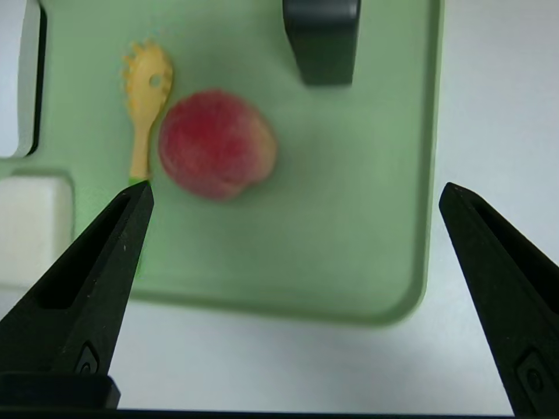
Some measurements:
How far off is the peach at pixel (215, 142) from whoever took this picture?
8.4 inches.

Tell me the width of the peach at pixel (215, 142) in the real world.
2.7 inches.

